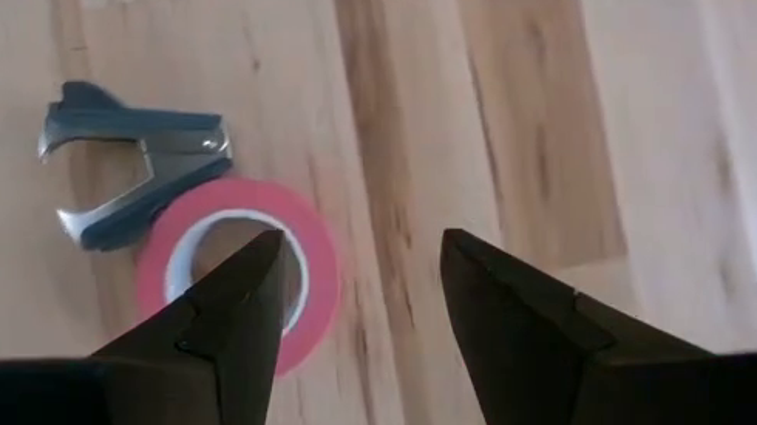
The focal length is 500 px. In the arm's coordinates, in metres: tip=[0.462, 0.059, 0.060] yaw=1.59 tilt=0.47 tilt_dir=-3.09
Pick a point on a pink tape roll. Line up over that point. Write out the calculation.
Pink tape roll: at (323, 266)
Going straight down, the gripper lands at: (358, 237)
Error right in the image: about -0.011 m
Error up in the image: about -0.008 m
Image right, in the arm's axes = (cos(yaw), sin(yaw)) = (cos(1.59), sin(1.59)) = (-0.019, 1.000)
Image up, in the arm's axes = (-sin(yaw), cos(yaw)) = (-1.000, -0.019)
Move = error right * image right + error up * image up = -0.011 * (-0.019, 1.000) + (-0.008) * (-1.000, -0.019) = (0.008, -0.011) m
Target = tip + move = (0.462, 0.059) + (0.008, -0.011) = (0.470, 0.048) m
Distance to move = sqrt(0.008^2 + (-0.011)^2) = 0.014 m
Lined up to begin with (within 0.02 m)? 0.014 < 0.02, so yes
